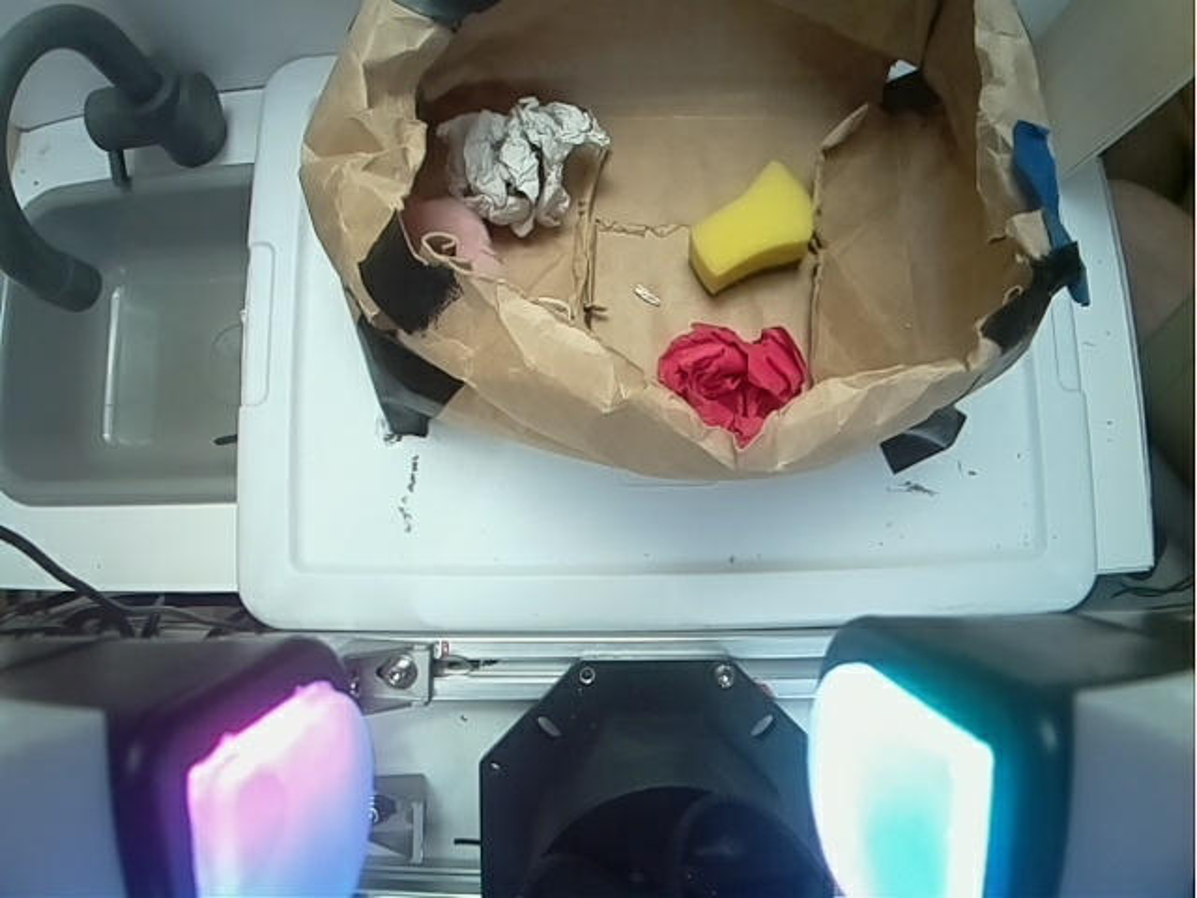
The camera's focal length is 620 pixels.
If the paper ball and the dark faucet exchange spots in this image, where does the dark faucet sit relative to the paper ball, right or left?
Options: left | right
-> right
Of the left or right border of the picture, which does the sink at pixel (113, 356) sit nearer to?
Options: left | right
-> left
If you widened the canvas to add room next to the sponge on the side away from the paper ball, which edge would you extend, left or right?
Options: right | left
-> right
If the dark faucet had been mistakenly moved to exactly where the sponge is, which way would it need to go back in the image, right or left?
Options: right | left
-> left
